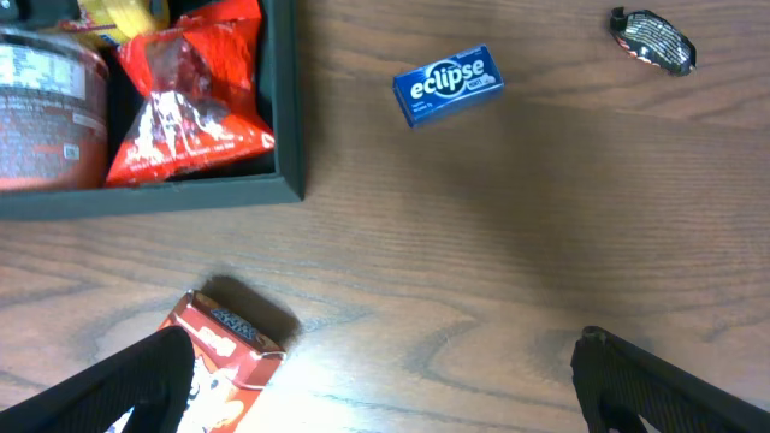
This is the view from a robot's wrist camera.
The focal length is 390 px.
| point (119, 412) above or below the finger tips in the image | Below |
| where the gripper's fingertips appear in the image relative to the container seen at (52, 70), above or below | Below |
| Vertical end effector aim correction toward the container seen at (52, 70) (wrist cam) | Up |
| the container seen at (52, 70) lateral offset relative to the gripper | Left: 197 millimeters |
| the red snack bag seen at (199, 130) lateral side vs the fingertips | Left |
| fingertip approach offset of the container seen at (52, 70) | 172 millimeters |
